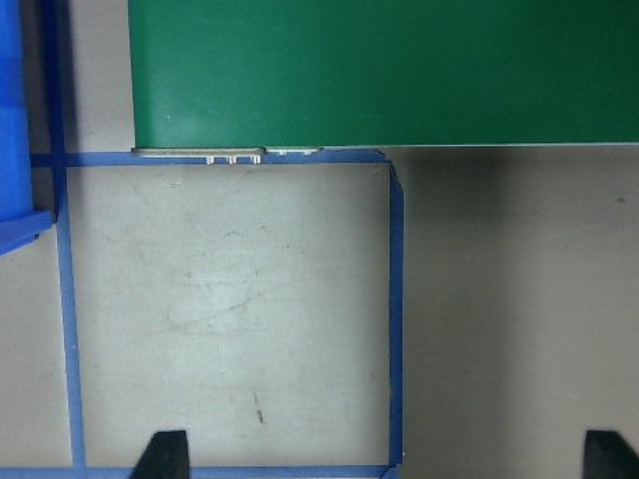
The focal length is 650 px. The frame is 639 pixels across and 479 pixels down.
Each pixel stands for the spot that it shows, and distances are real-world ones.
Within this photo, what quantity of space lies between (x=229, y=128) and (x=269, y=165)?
75mm

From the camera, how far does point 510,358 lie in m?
0.479

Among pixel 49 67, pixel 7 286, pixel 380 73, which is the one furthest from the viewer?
pixel 7 286

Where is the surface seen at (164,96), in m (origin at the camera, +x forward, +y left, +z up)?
(0.387, 0.092, 0.086)

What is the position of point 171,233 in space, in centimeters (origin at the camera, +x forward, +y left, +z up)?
(47.1, 10.7, 0.5)

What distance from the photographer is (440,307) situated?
47.4 cm

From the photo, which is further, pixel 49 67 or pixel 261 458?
pixel 261 458

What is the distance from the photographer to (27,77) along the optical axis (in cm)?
45.4

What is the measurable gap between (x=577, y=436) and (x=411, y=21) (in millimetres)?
331

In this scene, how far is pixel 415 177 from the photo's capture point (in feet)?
1.499

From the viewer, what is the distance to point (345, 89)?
38.2 cm

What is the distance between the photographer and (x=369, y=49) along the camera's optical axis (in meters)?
0.378

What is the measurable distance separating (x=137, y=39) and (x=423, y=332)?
0.280 meters

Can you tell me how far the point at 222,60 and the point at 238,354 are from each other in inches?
8.58

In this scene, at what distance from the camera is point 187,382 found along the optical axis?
1.613 feet

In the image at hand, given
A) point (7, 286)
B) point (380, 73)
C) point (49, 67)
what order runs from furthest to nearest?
1. point (7, 286)
2. point (49, 67)
3. point (380, 73)

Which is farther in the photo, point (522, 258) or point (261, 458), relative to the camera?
point (261, 458)

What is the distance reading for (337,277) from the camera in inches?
18.61

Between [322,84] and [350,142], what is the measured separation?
0.039 meters

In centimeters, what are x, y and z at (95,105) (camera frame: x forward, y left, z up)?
(45.6, 15.7, 9.5)

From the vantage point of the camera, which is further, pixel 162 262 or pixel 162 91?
pixel 162 262

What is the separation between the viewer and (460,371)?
0.482 m

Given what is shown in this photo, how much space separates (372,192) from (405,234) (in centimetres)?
3.9
